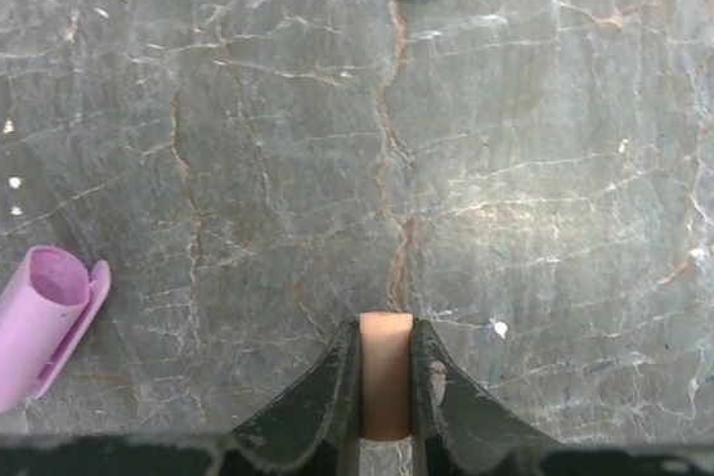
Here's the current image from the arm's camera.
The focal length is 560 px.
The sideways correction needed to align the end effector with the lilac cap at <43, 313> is 79 mm to the left.
